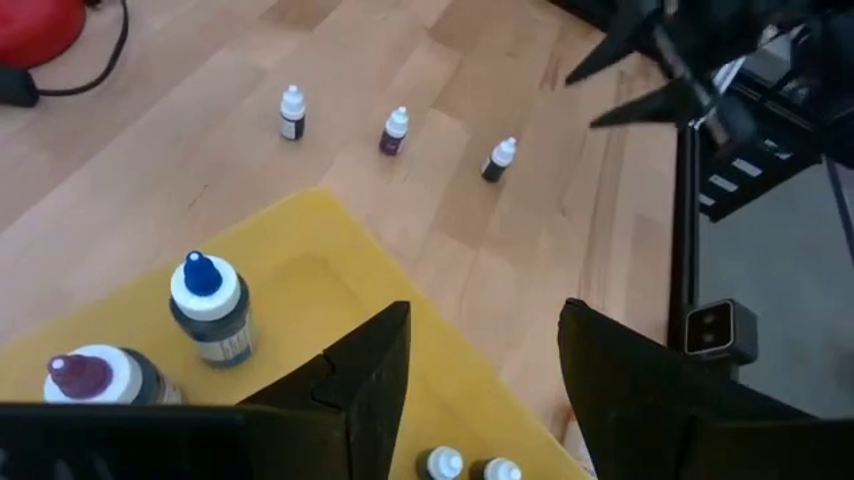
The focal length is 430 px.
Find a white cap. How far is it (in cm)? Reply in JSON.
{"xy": [443, 459], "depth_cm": 24.1}
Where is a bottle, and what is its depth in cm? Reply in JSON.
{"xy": [208, 302], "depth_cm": 18.7}
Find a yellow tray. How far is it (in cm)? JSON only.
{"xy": [324, 279], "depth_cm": 31.0}
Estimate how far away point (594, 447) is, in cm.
8.6
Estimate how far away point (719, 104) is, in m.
0.316
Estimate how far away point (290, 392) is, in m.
0.062
